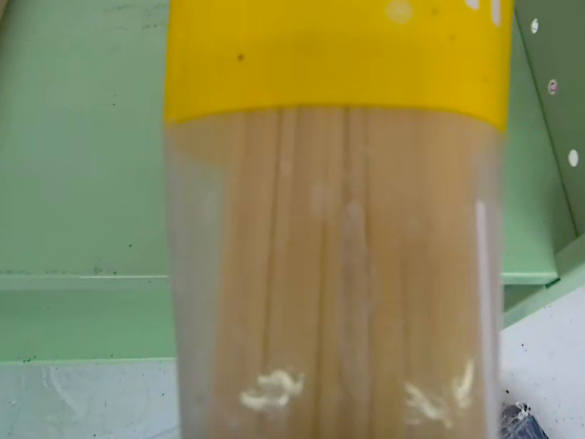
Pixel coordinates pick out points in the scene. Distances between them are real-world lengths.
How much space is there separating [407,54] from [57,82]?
0.539ft

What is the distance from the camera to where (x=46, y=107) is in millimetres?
188

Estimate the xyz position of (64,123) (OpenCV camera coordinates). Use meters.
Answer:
(-0.080, -0.033, 0.187)

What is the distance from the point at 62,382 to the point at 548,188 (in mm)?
378

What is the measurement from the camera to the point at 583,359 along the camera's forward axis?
17.38 inches

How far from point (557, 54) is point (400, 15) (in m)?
0.153

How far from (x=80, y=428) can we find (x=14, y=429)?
45 millimetres

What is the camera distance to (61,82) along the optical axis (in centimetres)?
19.2

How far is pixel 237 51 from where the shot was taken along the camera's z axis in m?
0.070

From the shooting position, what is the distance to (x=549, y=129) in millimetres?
194

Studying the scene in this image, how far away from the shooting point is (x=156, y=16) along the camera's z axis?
20.6cm

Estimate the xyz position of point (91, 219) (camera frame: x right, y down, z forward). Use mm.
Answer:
(-64, -2, 175)

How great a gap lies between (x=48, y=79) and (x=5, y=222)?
0.053m

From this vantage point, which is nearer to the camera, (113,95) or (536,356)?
(113,95)

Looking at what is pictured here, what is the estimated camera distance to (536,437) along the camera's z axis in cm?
38.5

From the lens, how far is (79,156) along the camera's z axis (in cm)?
18.2

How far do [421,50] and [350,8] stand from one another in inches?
0.44

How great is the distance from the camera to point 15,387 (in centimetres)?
42.4

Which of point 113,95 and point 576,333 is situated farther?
point 576,333

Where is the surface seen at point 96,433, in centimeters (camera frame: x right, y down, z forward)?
(-13.9, 14.0, 41.5)
